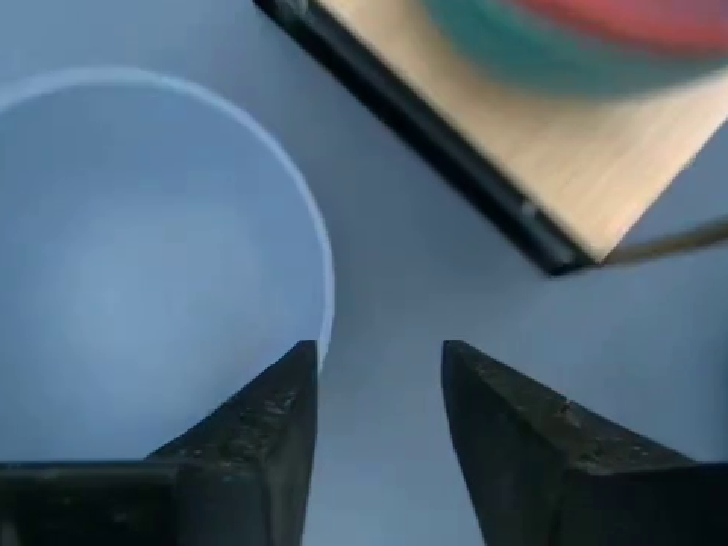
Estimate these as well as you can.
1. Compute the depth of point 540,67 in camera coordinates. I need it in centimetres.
15.9
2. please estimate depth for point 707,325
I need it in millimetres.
232
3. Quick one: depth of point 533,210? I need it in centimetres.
20.1
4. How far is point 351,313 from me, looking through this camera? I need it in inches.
8.5
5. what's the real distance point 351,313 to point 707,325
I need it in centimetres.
16.4
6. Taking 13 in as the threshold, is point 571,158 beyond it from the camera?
No
